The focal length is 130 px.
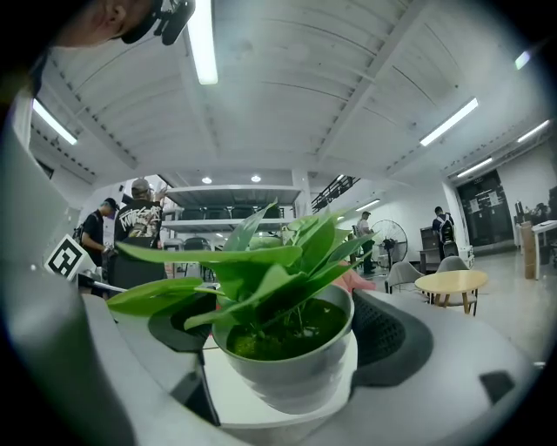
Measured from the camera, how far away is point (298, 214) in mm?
2125

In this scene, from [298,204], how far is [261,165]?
1023mm

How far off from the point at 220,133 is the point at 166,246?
74.16 inches

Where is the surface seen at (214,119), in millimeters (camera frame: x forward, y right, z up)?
(1502, -998, 1536)

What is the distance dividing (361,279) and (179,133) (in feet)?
11.784

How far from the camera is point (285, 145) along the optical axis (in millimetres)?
2188

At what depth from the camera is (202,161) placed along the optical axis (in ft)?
7.066

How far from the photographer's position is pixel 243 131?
180.3cm

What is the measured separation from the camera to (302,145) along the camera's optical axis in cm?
221.7

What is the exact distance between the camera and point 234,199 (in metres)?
1.857

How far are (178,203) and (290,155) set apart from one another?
214.4cm

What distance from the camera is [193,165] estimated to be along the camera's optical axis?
2146 millimetres

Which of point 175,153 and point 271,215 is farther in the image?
point 175,153

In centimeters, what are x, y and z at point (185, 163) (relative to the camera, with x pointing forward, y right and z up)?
(212.2, -191.4, 120.9)

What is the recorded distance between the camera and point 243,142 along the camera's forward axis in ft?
6.683

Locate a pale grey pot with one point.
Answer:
[291,361]

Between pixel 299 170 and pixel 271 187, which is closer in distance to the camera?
pixel 271 187
